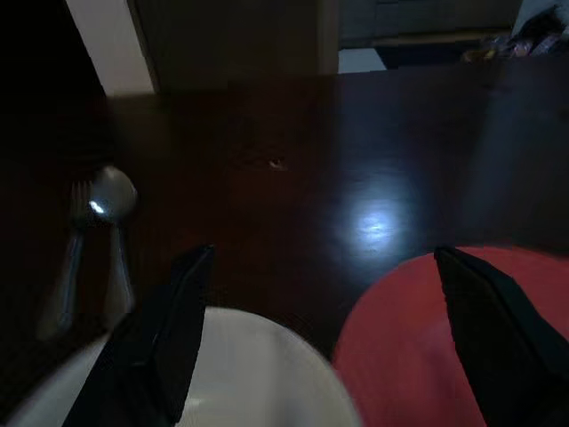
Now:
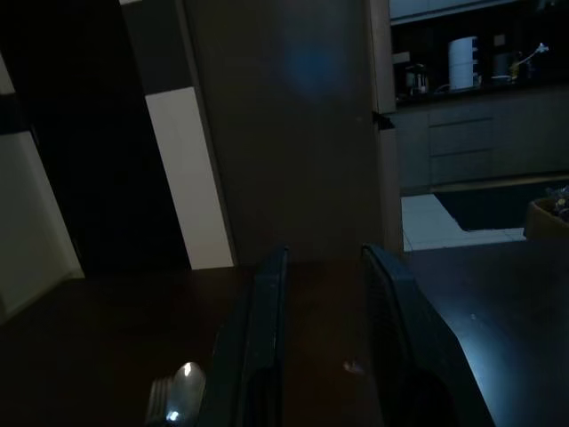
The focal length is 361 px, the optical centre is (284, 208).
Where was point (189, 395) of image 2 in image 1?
[113, 191]
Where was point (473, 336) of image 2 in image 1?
[384, 136]
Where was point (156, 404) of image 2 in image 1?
[81, 203]
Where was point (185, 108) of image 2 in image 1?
out of view
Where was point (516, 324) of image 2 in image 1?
[422, 126]
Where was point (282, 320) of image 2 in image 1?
on the gripper
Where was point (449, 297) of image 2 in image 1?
[368, 109]
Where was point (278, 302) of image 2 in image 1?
on the gripper
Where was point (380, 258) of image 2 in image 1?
on the gripper
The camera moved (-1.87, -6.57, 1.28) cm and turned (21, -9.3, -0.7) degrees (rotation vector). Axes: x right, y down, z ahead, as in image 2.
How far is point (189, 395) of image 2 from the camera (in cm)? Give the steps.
Match in image 1: (113, 191)
Lens distortion: small
Without the rotation = (113, 191) rotated by (-21, 9.3, 0.7) degrees = (174, 323)
Disparity in y = 323 - 395 = -72 px
Pixels from centre = 323 - 208 = 115 px
Depth = (focal length · move down - pixels from centre · move ahead) / disparity = (361 · (-6.57) - 115 · 1.28) / (-72) = (-2371.77 - 147.2) / (-72) = -2518.97 / (-72) = 35.0 cm
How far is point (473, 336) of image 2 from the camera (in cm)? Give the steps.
Match in image 1: (384, 136)
Lens distortion: small
Without the rotation = (384, 136) rotated by (-21, 9.3, 0.7) degrees = (451, 272)
Disparity in y = 272 - 336 = -64 px
Pixels from centre = 272 - 208 = 64 px
Depth = (focal length · move down - pixels from centre · move ahead) / disparity = (361 · (-6.57) - 64 · 1.28) / (-64) = (-2371.77 - 81.92) / (-64) = -2453.69 / (-64) = 38.3 cm
